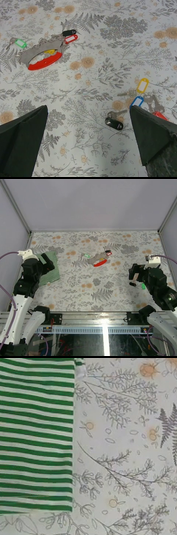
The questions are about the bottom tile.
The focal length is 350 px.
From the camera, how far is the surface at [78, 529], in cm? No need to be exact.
Around 37 cm

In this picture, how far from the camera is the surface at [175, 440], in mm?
Around 427 mm

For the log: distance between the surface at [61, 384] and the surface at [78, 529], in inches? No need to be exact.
Around 6 in

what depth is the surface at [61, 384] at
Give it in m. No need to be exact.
Around 0.38 m

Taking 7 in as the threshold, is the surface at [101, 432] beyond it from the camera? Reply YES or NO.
YES

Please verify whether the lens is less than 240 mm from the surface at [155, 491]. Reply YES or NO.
NO

